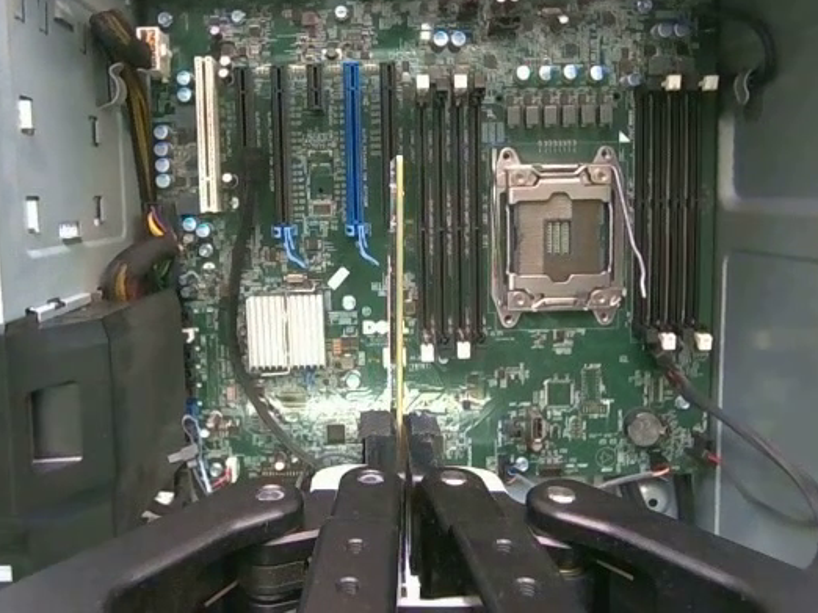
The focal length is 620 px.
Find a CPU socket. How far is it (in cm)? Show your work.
Position in the image: (558, 237)
Endpoints: (557, 166), (559, 311)
Size in the image = sqrt((559 - 557)^2 + (311 - 166)^2) = 145 px
Real size: about 8.3 cm
Distance = focal length * real size / size in the image = 620 * 8.3 / 145 = 35.5 cm
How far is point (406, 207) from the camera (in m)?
0.355
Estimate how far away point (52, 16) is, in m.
0.258
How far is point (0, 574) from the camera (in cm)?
23.4
